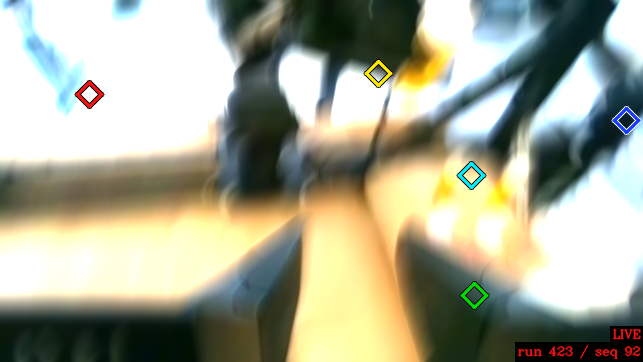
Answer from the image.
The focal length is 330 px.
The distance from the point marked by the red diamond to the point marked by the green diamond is 2.24 meters.
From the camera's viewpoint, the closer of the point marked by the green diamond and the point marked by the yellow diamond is the point marked by the green diamond.
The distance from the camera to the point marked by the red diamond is 1.79 meters.
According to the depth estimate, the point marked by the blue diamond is 0.54 meters from the camera.
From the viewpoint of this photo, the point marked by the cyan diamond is 0.47 meters away.
